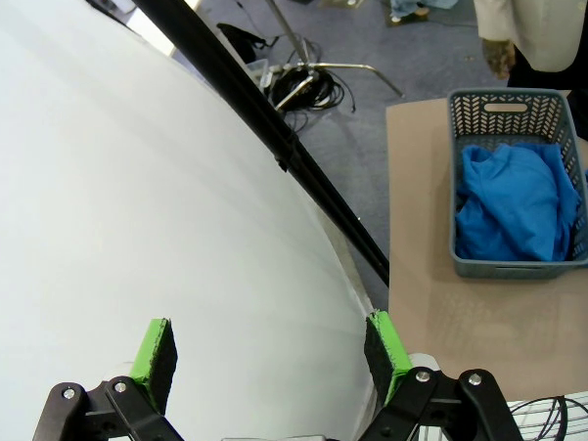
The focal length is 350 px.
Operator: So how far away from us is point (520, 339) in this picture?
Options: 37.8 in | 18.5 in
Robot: 18.5 in
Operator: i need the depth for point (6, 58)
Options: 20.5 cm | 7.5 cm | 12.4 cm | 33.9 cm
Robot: 33.9 cm
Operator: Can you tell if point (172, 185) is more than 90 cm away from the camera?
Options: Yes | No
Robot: No
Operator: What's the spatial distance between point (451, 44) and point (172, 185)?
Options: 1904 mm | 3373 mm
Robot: 1904 mm
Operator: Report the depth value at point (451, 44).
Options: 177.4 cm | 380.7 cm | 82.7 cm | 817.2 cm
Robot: 177.4 cm
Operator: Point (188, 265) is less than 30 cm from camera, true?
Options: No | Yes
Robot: No
